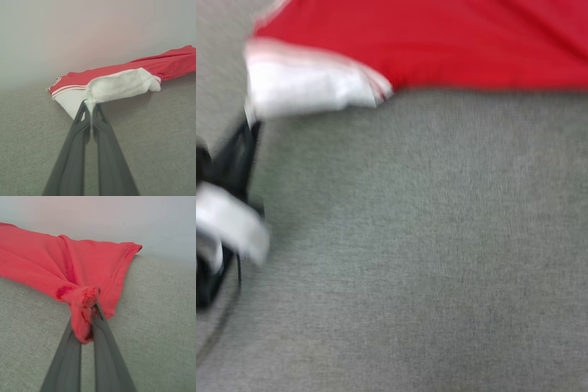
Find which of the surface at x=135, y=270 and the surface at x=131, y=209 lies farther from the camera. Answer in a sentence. Of the surface at x=135, y=270 and the surface at x=131, y=209, the more distant from the viewpoint is the surface at x=131, y=209.
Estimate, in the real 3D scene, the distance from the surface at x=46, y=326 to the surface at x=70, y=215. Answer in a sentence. The surface at x=46, y=326 and the surface at x=70, y=215 sit about 349 millimetres from each other.
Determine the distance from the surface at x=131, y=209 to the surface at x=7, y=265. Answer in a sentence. The estimated distance from the surface at x=7, y=265 to the surface at x=131, y=209 is 305 millimetres.
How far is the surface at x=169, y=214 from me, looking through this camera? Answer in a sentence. The camera is separated from the surface at x=169, y=214 by 310 millimetres.
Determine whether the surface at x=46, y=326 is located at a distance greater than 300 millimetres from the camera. No.
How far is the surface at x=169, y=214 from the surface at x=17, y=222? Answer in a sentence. From the surface at x=169, y=214 to the surface at x=17, y=222 it is 486 millimetres.
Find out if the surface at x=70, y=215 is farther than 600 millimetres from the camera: No.
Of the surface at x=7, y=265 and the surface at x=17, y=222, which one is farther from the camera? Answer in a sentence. Given the surface at x=17, y=222 and the surface at x=7, y=265, the farther one from the lens is the surface at x=17, y=222.
